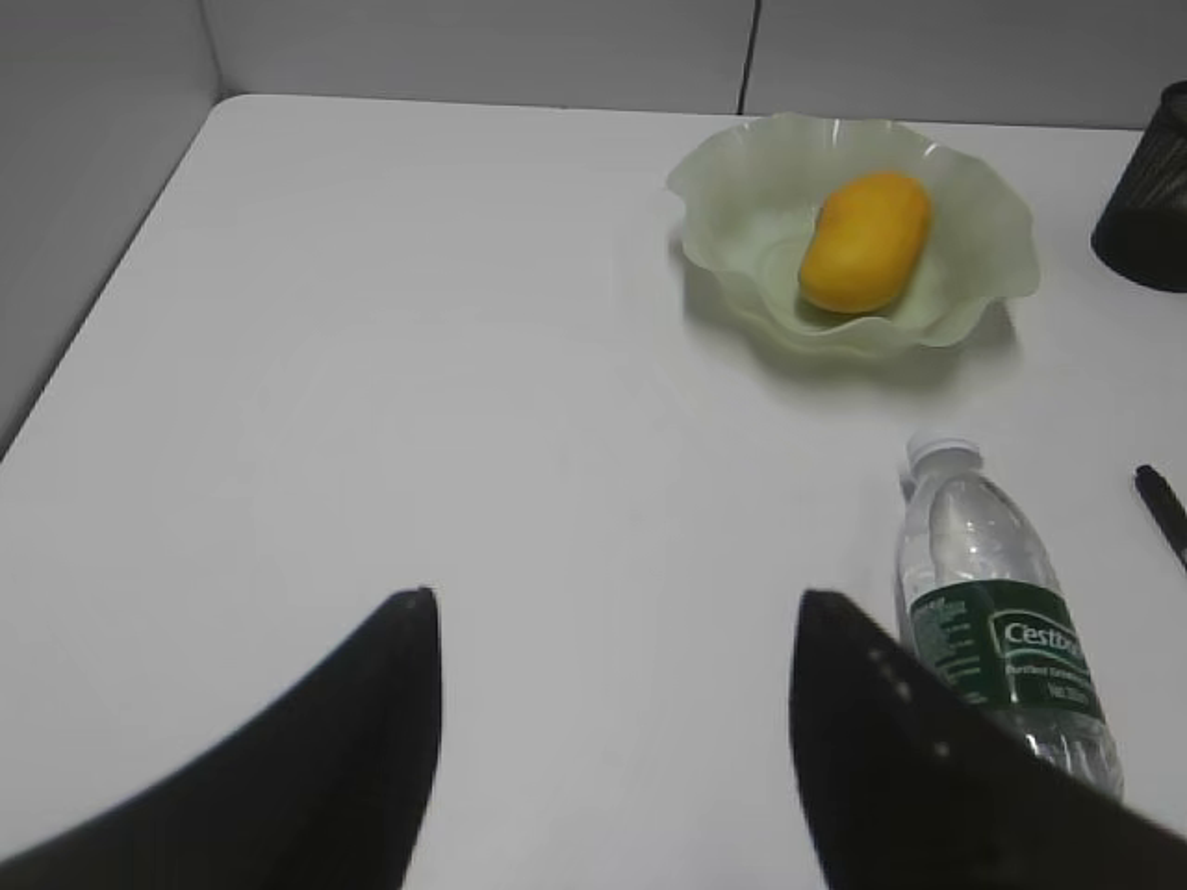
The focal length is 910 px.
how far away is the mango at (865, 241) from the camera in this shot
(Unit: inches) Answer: about 20.2 in
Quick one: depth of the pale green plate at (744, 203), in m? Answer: about 0.590 m
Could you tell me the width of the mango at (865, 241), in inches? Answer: about 2.4 in
